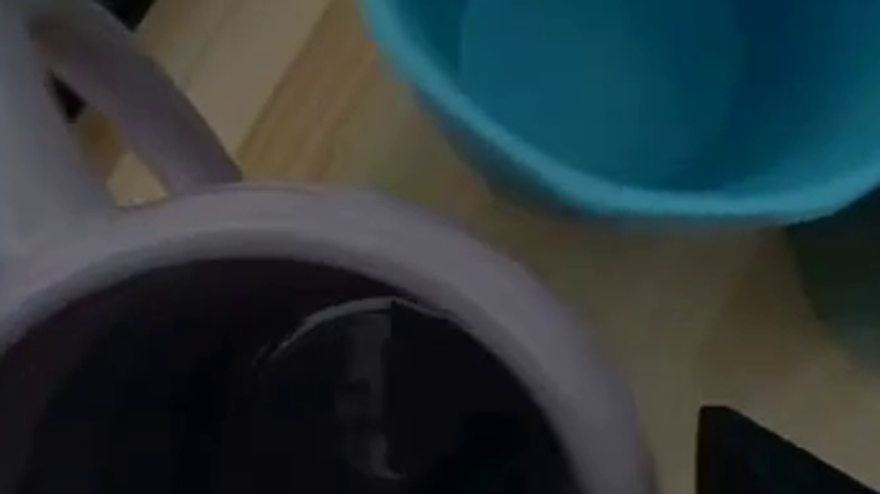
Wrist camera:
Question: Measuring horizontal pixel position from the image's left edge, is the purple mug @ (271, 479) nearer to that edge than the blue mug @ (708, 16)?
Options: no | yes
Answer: yes

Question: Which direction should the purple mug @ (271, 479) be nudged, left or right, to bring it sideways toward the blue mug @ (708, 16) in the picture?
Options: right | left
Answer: right

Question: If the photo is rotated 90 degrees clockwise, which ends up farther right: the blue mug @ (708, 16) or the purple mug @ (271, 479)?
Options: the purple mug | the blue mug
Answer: the blue mug

